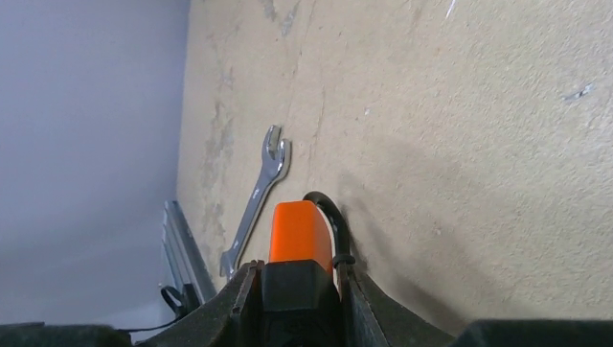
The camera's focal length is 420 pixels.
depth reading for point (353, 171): 8 inches.
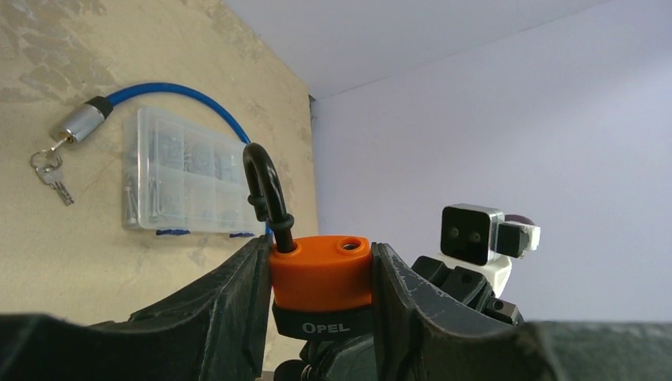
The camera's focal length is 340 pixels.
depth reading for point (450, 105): 31 inches.
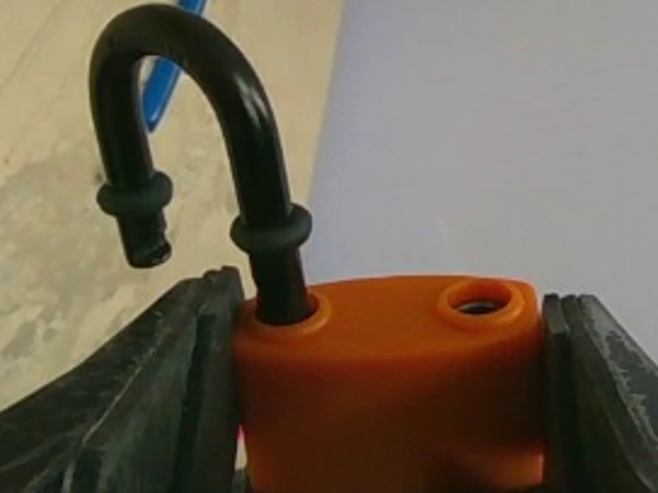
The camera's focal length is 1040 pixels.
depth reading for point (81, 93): 19 inches.
